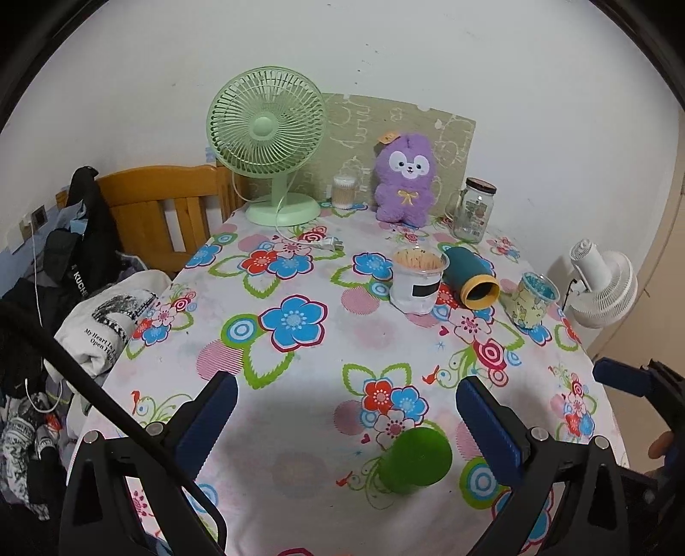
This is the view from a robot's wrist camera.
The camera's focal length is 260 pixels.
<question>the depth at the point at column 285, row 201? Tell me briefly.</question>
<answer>Maybe 554 millimetres.</answer>
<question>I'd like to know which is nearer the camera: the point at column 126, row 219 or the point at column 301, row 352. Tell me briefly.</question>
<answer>The point at column 301, row 352, by the look of it.</answer>
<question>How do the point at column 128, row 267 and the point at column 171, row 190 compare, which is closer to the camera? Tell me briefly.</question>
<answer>the point at column 171, row 190</answer>
